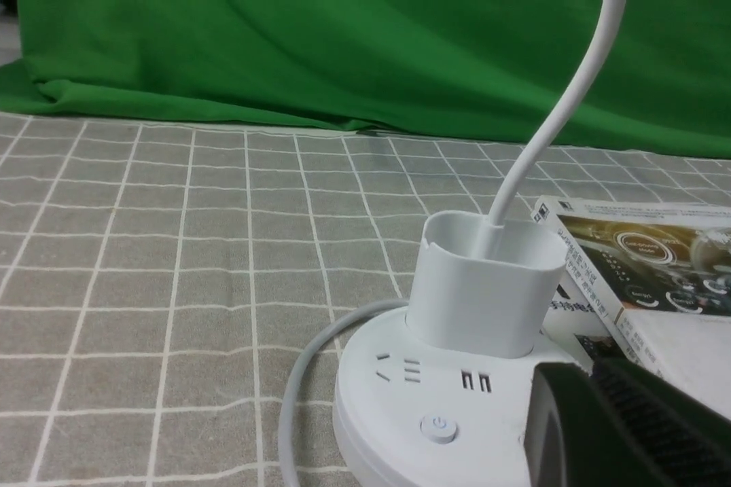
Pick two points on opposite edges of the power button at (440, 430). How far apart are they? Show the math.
Real size ≈ 1.6 cm
Endpoints: (422, 420), (454, 437)
Size in pixels = √((454 − 422)² + (437 − 420)²) = 36 px
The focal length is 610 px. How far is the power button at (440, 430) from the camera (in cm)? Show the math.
Distance = focal length × real size ÷ size in pixels = 610 × 1.6 ÷ 36 = 27.1 cm
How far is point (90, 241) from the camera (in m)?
0.42
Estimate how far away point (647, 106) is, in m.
0.68
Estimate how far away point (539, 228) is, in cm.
32.1
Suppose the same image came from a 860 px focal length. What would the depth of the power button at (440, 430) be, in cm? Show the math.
Distance = focal length × real size ÷ size in pixels = 860 × 1.6 ÷ 36 = 38.2 cm
